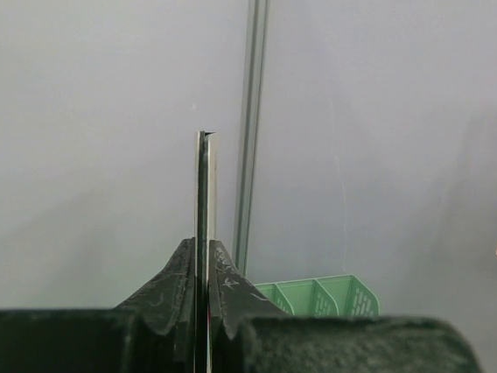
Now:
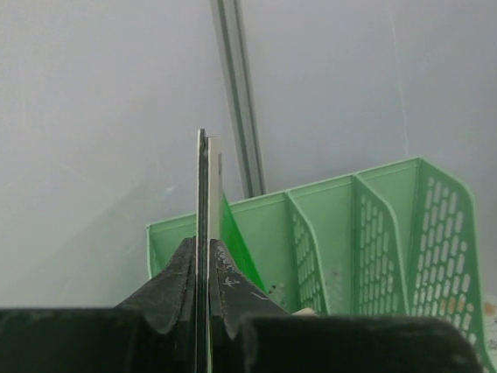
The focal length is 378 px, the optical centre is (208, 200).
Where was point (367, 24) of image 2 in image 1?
[330, 190]
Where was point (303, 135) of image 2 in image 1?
[280, 244]
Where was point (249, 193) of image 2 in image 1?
hidden
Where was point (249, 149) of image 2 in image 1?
[241, 246]
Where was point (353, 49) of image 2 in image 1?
[320, 201]
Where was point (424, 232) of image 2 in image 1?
hidden
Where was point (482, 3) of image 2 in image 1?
[391, 196]
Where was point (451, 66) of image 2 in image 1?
[373, 224]
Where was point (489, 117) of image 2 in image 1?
[391, 257]
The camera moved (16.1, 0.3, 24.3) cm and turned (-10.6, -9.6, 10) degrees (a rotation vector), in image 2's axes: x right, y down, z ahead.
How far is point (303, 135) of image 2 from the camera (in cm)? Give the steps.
Same point in image 1: (280, 244)
Lens distortion: small
Without the rotation = (280, 244) rotated by (10.6, 9.6, -10) degrees = (349, 155)
Shift in x = 349 - 303 = 46 px
Pixels from centre = 349 - 208 = 141 px
Depth = (focal length × move right - pixels from centre × move ahead) / shift = (378 × 16.1 - 141 × 24.3) / 46 = (6085.8 - 3426.3) / 46 = 2659.5 / 46 = 57.8 cm
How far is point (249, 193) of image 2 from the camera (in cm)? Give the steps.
Same point in image 1: hidden, so can't triangulate
Depth by eye ≈ 66.0 cm
